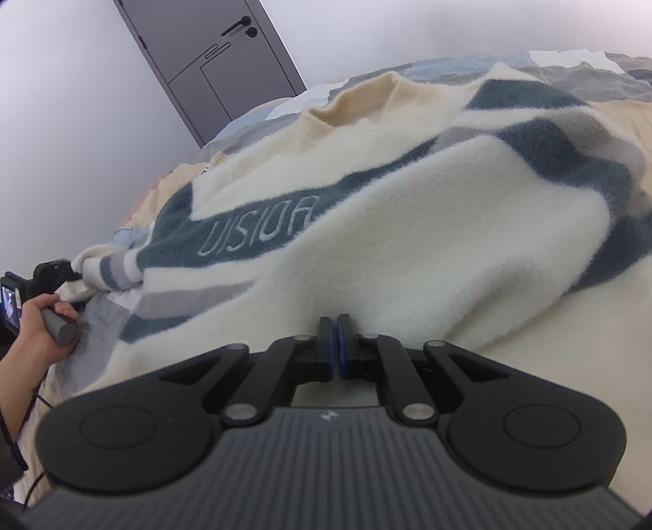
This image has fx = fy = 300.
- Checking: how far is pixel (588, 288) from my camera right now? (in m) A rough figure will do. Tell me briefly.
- The estimated depth of pixel (588, 288) from the camera is 0.11 m.
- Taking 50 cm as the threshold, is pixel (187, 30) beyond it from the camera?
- Yes.
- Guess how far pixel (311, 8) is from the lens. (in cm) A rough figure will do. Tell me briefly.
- The z-distance from the camera to pixel (311, 8) is 95 cm.
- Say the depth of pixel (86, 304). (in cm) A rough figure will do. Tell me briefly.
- Seen from the camera, pixel (86, 304) lies at a depth of 42 cm.
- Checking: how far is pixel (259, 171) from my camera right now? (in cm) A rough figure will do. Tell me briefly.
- Seen from the camera, pixel (259, 171) lies at a depth of 41 cm.
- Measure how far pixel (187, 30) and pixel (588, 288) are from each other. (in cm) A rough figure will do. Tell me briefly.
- The distance separating pixel (187, 30) and pixel (588, 288) is roughly 188 cm.
